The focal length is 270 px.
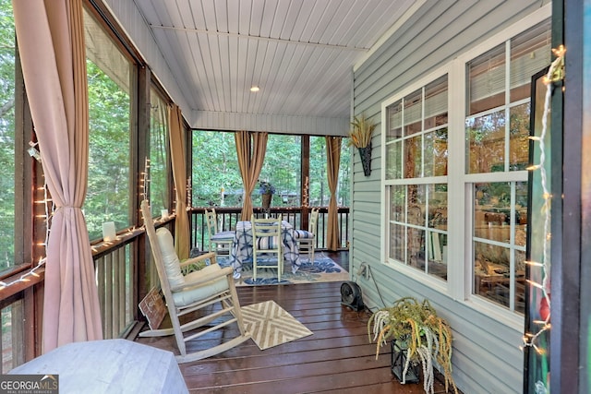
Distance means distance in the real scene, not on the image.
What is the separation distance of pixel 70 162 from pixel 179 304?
1.36m

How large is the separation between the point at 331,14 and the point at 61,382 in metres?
2.89

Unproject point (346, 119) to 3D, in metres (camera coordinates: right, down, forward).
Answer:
(1.15, -1.74, 6.14)

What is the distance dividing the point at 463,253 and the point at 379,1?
2.08m

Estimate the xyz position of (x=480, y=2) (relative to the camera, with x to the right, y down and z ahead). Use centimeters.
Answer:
(112, -118, 166)

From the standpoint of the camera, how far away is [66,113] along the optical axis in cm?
136

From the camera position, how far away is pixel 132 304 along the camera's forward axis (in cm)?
262

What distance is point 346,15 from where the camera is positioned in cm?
246

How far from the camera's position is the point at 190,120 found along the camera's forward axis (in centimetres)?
540

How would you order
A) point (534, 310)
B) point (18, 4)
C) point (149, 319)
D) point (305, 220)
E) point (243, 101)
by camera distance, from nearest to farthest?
1. point (534, 310)
2. point (18, 4)
3. point (149, 319)
4. point (243, 101)
5. point (305, 220)

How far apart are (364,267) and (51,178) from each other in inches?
111

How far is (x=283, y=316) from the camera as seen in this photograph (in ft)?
9.32

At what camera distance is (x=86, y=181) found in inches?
59.4

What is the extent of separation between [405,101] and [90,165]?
254 cm

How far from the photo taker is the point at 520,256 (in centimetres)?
146

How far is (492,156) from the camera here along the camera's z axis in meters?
1.62

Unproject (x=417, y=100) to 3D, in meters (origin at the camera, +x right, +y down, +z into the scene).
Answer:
(1.03, -0.82, 2.31)

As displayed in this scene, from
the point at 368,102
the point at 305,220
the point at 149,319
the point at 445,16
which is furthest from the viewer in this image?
the point at 305,220

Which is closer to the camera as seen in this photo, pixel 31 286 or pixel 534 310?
pixel 534 310

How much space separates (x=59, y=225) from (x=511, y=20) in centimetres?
255

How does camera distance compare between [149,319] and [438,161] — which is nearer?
[438,161]

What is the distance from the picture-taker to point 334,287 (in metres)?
3.75

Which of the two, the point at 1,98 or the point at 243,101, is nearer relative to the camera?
the point at 1,98
